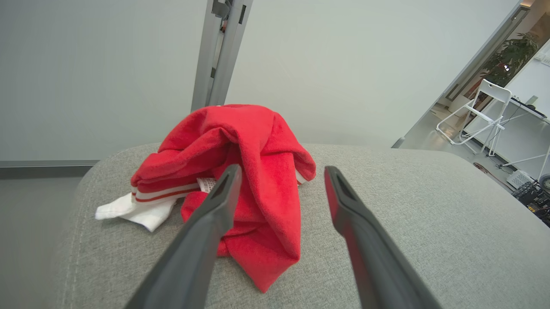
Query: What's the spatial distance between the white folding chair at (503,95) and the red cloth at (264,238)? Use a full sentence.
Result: The white folding chair at (503,95) and the red cloth at (264,238) sit about 303.0 cm from each other.
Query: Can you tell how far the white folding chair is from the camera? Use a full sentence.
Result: The estimated depth of the white folding chair from the camera is 200.8 cm.
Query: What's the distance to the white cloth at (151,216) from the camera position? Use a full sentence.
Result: The camera's distance to the white cloth at (151,216) comes out to 17.6 cm.
